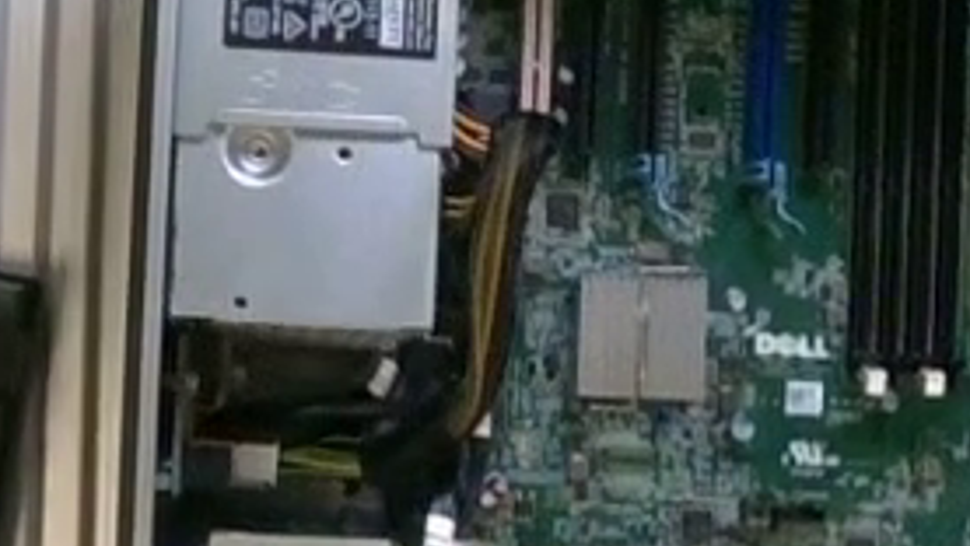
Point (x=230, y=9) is sixteen centimetres above the work surface.
